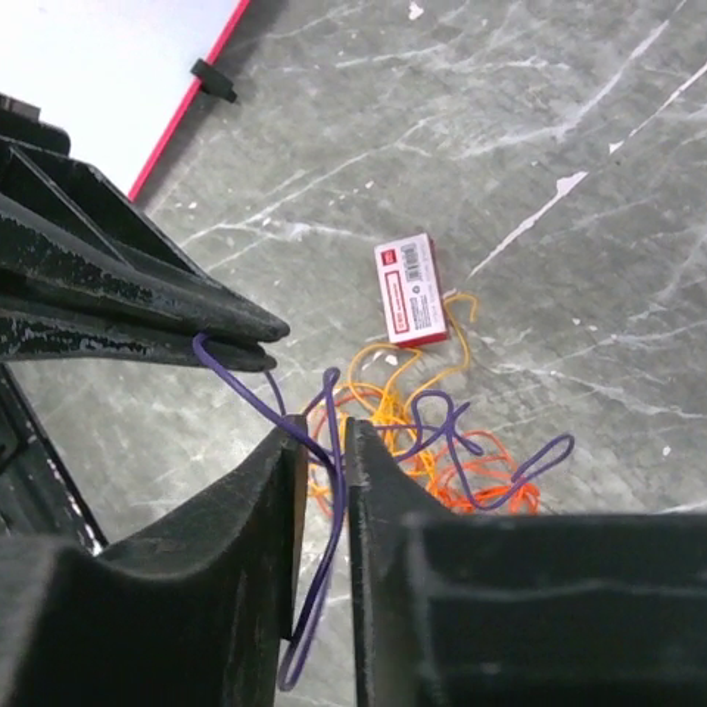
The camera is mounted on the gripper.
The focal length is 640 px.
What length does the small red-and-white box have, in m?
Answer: 0.073
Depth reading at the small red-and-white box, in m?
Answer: 0.426
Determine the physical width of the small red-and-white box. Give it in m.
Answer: 0.039
